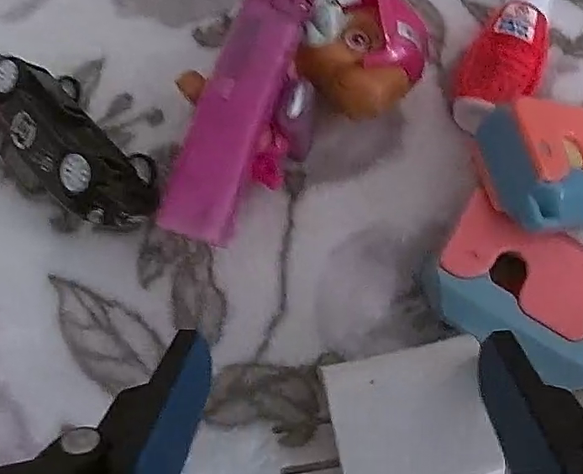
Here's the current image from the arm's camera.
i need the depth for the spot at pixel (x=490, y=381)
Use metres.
Measured from the camera, the spot at pixel (x=490, y=381) is 0.104 m away.

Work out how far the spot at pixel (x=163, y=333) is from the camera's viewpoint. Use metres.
Along the camera's viewing axis, the spot at pixel (x=163, y=333) is 0.149 m out.

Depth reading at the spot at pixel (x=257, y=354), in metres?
The spot at pixel (x=257, y=354) sits 0.148 m from the camera.

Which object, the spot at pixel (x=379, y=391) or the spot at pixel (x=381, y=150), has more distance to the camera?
Of the spot at pixel (x=379, y=391) and the spot at pixel (x=381, y=150), the more remote from the camera is the spot at pixel (x=381, y=150).

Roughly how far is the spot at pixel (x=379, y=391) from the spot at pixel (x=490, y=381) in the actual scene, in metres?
The segment joining the spot at pixel (x=379, y=391) and the spot at pixel (x=490, y=381) has a length of 0.031 m.

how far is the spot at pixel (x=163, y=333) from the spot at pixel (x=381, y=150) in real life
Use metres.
The distance separating the spot at pixel (x=381, y=150) and the spot at pixel (x=163, y=333) is roughly 0.089 m.

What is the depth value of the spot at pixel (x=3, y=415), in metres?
In camera coordinates, the spot at pixel (x=3, y=415) has a depth of 0.141 m.

